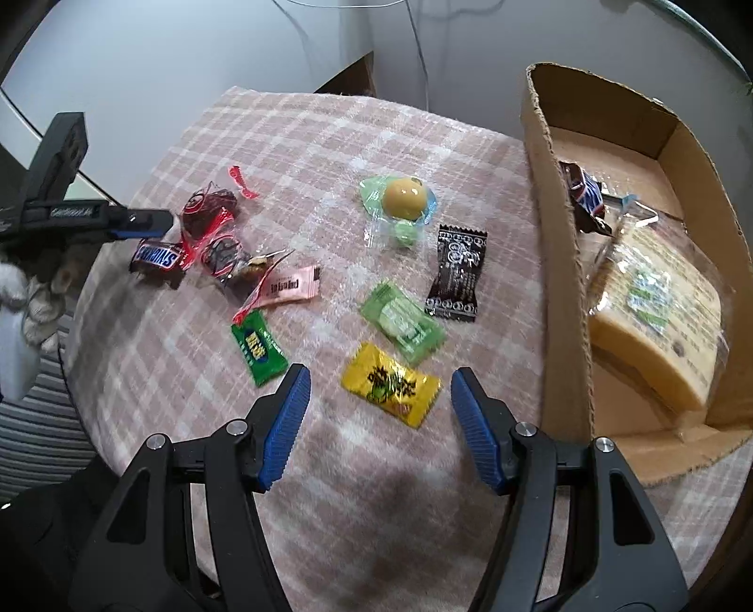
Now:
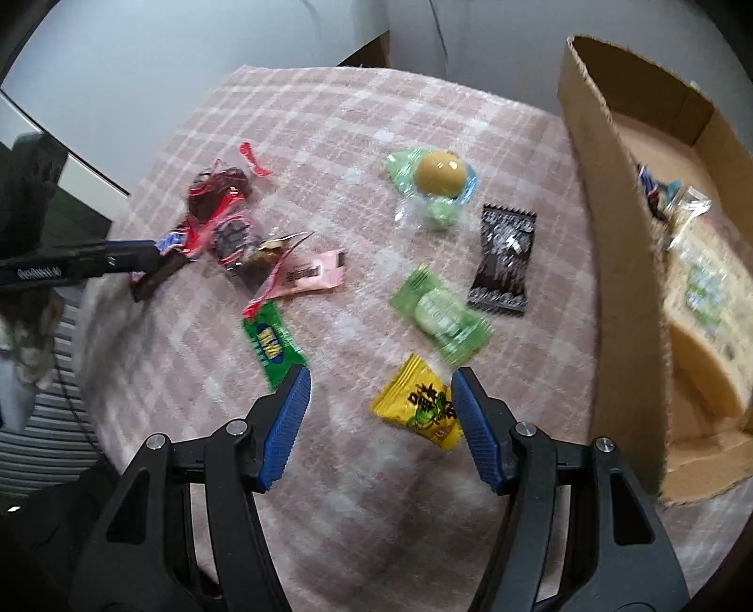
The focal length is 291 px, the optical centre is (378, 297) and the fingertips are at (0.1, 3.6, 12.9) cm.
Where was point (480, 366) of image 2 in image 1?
[437, 364]
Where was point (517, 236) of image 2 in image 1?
[469, 252]
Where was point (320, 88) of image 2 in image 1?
[303, 115]
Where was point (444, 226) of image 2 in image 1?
[406, 245]
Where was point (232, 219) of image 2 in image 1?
[223, 237]
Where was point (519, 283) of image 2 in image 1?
[469, 292]
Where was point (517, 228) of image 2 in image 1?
[470, 245]
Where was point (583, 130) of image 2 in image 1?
[535, 155]
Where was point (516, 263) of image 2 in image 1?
[467, 275]
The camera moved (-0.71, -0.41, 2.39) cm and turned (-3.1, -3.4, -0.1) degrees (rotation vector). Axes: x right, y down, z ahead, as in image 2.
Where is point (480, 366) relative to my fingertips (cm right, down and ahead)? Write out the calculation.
Same point in image 1: (437, 364)
Lens distortion: too large to triangulate
Estimated depth ≈ 12.2 cm
Right of the camera ≈ 4.6 cm
Down from the camera ≈ 3.1 cm
From the fingertips = (right, down, depth) − fingertips = (4.6, 3.1, 12.2) − (0.1, 3.6, 12.9) = (4.5, -0.5, -0.7) cm
Between the fingers? maybe
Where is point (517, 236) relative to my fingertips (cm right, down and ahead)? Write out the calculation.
Same point in image 1: (469, 252)
Lens distortion: too large to triangulate
Estimated depth ≈ 12.4 cm
Right of the camera ≈ 6.6 cm
Down from the camera ≈ -2.9 cm
From the fingertips = (right, down, depth) − fingertips = (6.6, -2.9, 12.4) − (0.1, 3.6, 12.9) = (6.5, -6.5, -0.5) cm
Between the fingers? no
